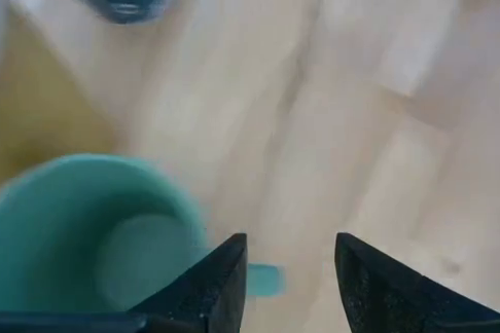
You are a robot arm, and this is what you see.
<question>Are the gripper fingertips closer than 9 cm to the teal mug at <99, 270>? Return JSON.</question>
<answer>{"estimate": false}</answer>
